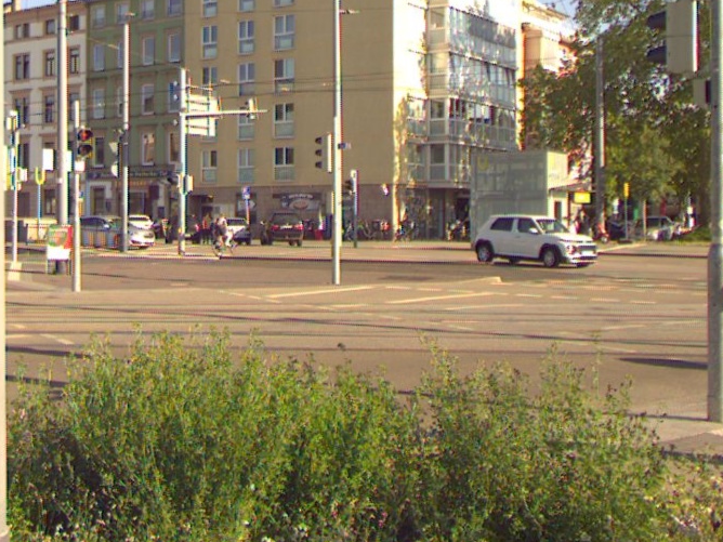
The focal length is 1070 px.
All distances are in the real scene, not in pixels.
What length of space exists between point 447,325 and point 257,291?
5596 millimetres

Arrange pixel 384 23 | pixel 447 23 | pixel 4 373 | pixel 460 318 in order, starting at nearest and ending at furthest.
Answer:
pixel 4 373 < pixel 460 318 < pixel 384 23 < pixel 447 23

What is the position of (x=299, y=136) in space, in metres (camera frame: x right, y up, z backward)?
(-3.92, 8.09, -67.41)

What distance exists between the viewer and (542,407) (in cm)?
919

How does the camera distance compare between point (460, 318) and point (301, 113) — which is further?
point (301, 113)

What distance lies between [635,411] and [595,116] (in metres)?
57.5

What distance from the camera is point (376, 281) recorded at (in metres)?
22.2

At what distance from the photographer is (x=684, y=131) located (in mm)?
64227

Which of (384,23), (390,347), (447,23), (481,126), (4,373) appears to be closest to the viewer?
(4,373)

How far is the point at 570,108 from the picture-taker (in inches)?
2582

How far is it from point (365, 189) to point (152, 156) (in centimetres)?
1669

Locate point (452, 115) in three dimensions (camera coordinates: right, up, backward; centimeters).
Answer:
(545, 944, -6940)

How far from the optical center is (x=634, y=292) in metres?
21.1

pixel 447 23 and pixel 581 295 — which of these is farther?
pixel 447 23

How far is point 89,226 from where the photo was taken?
46.0 m

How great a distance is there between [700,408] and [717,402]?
0.42ft

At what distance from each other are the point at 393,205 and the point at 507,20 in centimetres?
1861

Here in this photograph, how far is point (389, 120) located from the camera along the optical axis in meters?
64.8

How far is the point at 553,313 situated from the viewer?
54.7 ft

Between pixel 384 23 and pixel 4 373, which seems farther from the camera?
pixel 384 23

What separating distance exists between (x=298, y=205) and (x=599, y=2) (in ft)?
69.9

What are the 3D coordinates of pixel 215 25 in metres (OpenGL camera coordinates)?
(-9.53, 15.66, -69.93)

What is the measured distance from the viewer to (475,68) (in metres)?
72.4
